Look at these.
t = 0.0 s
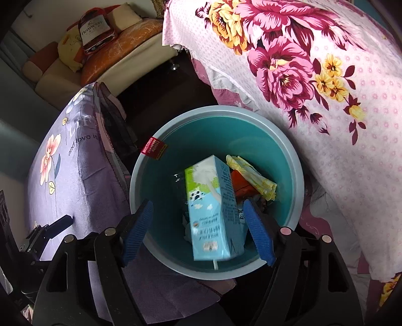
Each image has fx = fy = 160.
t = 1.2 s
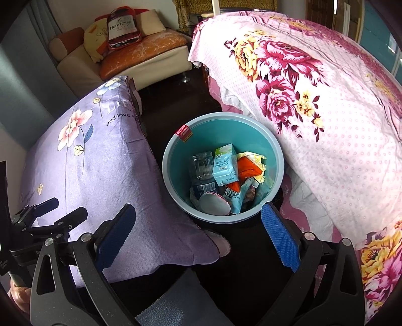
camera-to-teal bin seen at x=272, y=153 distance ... 11.4 in.
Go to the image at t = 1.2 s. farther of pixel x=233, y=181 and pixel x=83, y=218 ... Pixel x=233, y=181.
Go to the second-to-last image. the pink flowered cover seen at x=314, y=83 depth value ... 5.0 in.
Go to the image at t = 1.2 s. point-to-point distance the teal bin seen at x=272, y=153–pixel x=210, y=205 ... 6.8 in.
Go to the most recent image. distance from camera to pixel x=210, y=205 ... 12.7 in.
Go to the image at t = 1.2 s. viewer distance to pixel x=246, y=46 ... 11.9 in.
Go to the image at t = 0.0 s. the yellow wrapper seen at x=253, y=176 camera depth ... 9.6 in.
